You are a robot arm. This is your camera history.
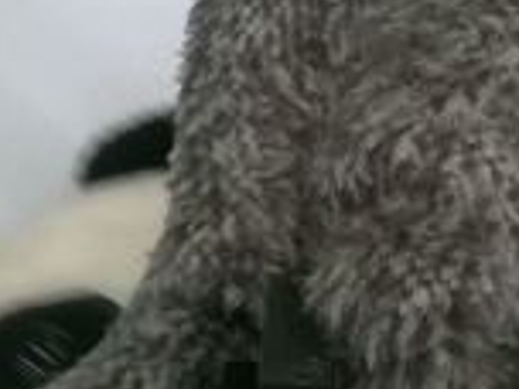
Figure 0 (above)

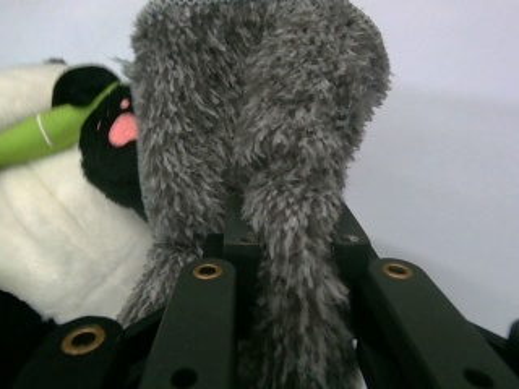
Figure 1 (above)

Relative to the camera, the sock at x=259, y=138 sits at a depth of 0.09m.
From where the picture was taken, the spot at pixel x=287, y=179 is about 0.08m away.
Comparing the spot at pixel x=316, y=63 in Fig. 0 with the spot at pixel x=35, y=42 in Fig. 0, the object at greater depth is the spot at pixel x=35, y=42 in Fig. 0.
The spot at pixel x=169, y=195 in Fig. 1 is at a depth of 0.09m.
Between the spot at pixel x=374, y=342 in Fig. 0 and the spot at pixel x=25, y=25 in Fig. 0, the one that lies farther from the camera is the spot at pixel x=25, y=25 in Fig. 0.
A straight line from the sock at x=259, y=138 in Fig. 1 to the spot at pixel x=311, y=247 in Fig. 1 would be 0.03m long.
